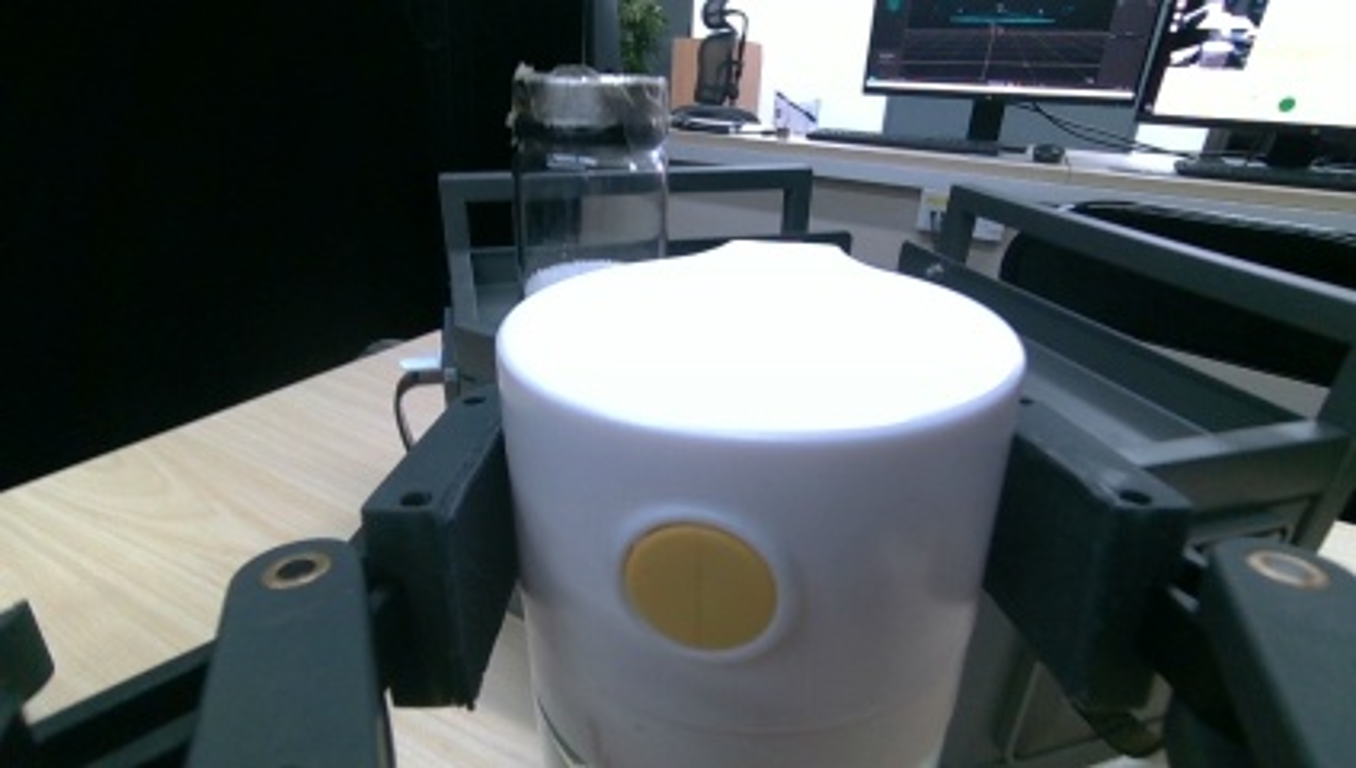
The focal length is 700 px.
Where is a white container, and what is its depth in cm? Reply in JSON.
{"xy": [759, 392], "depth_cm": 6.5}
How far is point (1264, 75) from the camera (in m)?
1.378
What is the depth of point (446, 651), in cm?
7.4
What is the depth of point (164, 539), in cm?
36.3
